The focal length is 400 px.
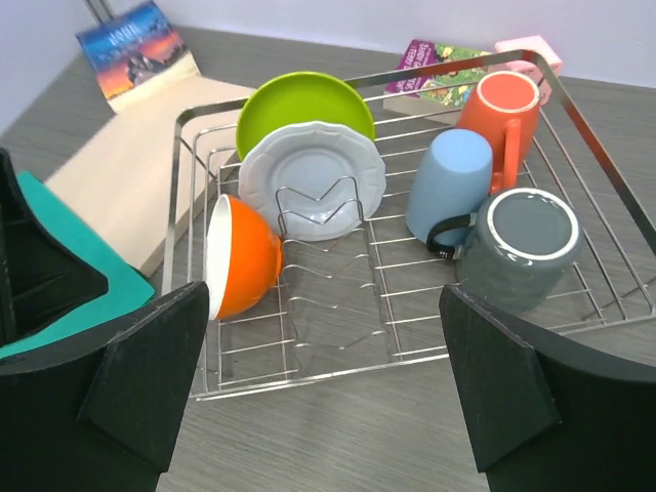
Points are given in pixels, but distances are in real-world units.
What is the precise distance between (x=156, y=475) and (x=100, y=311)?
1.271 feet

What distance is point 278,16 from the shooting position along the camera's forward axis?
25.26 inches

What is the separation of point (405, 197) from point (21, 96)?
2.098ft

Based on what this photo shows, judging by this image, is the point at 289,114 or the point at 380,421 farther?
the point at 289,114

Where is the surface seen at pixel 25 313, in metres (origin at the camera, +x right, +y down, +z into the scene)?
(-0.168, 0.037, 0.220)

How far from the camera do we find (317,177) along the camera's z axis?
15.37 inches

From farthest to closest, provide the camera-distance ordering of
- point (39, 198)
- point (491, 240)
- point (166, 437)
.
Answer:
point (39, 198) > point (491, 240) > point (166, 437)

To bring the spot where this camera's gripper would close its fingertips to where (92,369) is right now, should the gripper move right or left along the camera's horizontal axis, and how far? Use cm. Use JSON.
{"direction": "left", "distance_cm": 4.3}

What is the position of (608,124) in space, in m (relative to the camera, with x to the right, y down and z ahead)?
(0.356, -0.155, 0.507)

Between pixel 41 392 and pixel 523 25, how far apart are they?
25.09 inches

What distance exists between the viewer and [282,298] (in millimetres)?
434

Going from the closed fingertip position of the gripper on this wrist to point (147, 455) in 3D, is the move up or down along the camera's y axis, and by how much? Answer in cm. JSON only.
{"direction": "down", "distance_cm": 3.5}

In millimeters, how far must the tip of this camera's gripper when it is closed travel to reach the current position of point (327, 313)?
277

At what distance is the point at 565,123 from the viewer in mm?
513

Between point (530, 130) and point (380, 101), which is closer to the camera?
point (530, 130)

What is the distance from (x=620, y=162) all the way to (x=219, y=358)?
513mm

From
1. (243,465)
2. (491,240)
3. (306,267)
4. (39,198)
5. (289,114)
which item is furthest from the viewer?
(39,198)

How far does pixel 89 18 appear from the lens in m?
0.73

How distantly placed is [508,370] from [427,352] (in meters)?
0.32

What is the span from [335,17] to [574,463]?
0.67m

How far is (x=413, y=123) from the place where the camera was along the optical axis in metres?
0.54

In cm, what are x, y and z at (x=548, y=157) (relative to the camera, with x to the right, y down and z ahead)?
(26.9, -10.9, 48.9)

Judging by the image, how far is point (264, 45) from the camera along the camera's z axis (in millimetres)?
657

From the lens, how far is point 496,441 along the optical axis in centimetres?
9.9

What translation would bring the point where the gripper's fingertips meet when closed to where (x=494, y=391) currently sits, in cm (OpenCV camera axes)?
(4.4, 1.9, -4.9)

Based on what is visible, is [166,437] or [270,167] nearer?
[166,437]

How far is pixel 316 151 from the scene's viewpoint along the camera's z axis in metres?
0.37
